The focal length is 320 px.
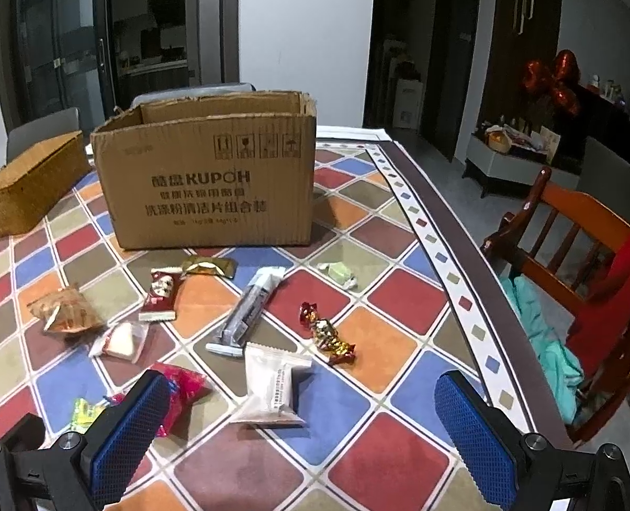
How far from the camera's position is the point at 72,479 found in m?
0.043

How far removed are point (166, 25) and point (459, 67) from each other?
3.135 m

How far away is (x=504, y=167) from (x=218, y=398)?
94.83 inches

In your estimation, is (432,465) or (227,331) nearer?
(432,465)

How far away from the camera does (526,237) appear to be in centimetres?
179.1

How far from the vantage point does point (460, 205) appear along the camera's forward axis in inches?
80.76

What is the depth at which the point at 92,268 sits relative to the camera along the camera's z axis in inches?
12.59

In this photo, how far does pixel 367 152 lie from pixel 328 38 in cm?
96.3

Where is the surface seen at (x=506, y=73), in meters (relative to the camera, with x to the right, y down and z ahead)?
(1.471, -1.416, 1.871)

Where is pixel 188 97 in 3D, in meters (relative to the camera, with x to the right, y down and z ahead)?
(-0.165, -0.212, 0.370)

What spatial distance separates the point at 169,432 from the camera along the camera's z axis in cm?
18.8

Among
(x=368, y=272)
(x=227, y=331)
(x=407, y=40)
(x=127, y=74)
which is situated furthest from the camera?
(x=407, y=40)

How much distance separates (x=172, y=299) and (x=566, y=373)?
641 mm

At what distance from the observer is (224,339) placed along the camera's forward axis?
24.3 cm

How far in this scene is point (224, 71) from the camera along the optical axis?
1279 millimetres

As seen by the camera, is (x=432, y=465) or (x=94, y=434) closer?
(x=94, y=434)

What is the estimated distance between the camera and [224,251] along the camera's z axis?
0.354 metres
